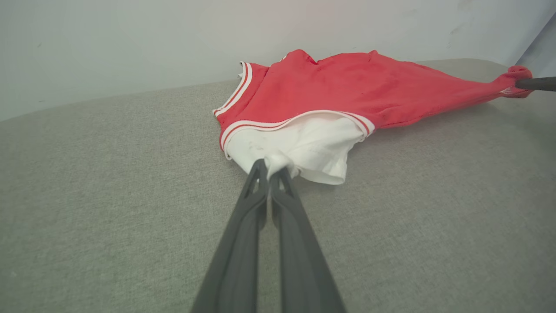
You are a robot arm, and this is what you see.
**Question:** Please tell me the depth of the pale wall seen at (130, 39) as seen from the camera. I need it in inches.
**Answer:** The camera is 16.3 inches from the pale wall seen at (130, 39).

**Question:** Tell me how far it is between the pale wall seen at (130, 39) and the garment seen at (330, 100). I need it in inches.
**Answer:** 16.4 inches or so.

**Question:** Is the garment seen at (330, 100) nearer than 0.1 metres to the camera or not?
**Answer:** no

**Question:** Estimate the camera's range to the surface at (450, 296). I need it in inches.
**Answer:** The camera is 5.5 inches from the surface at (450, 296).

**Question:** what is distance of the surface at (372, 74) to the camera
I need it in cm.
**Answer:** About 34.8 centimetres from the camera.

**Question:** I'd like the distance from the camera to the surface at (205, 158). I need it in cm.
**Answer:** About 22.0 centimetres from the camera.

